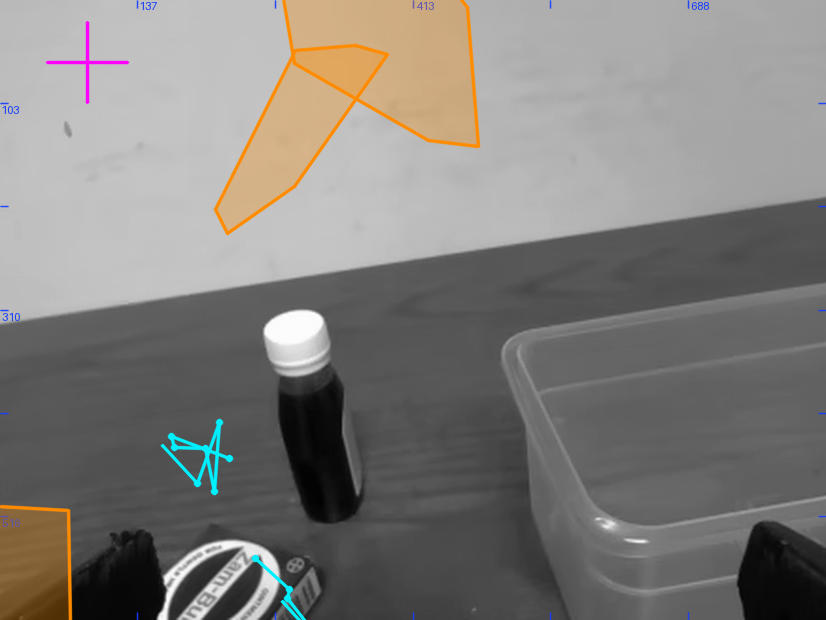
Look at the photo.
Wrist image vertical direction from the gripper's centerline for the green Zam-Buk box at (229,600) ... down
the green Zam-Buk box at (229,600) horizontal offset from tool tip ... 3.6 in to the left
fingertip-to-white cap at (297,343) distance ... 8.4 in
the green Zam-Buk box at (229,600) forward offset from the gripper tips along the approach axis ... 4.9 in
